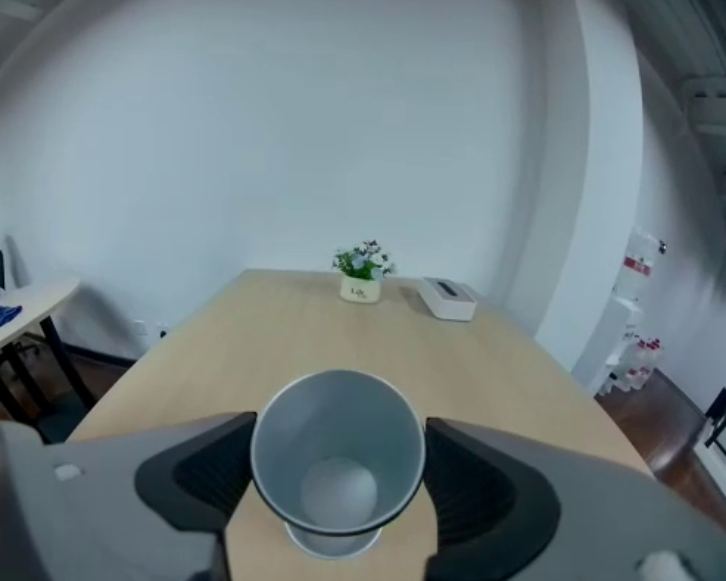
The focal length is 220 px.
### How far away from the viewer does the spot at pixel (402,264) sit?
It's 93.5cm away.

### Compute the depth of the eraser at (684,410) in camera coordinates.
There isn't an eraser in this view.

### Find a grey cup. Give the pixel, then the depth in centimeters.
(336,452), 9.9cm

